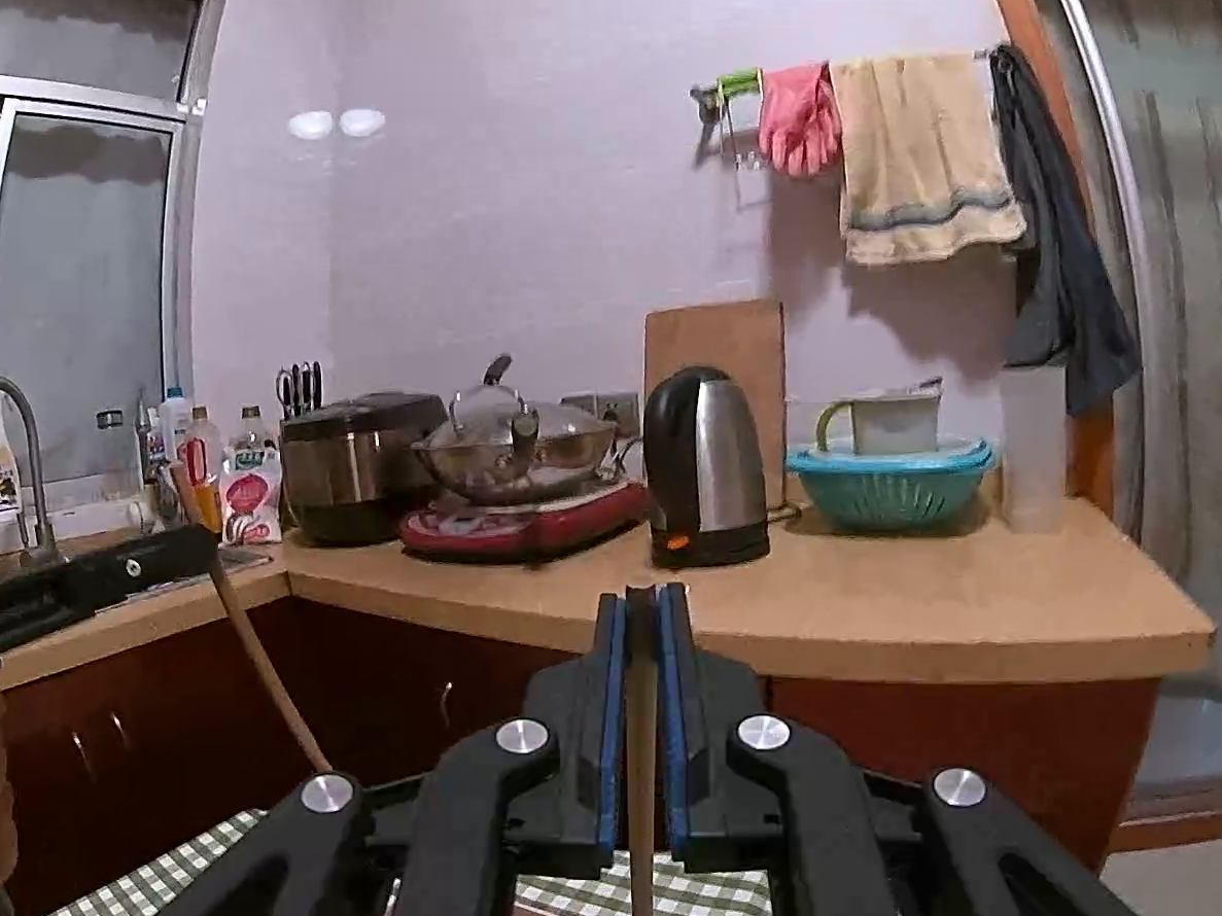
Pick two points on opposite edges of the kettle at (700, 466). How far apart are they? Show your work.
Real span: about 14.2 cm
Edge pixels: (645, 471), (761, 461)
Span in pixels = sqrt((761 - 645)^2 + (471 - 461)^2) = 116 px
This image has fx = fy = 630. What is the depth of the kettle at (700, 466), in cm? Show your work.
Depth = focal length * real span / span in pixels = 630 * 14.2 / 116 = 77.1 cm
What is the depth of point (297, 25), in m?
1.334
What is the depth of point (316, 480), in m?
0.947
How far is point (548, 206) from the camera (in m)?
1.231
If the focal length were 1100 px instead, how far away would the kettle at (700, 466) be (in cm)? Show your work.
Depth = focal length * real span / span in pixels = 1100 * 14.2 / 116 = 134.7 cm
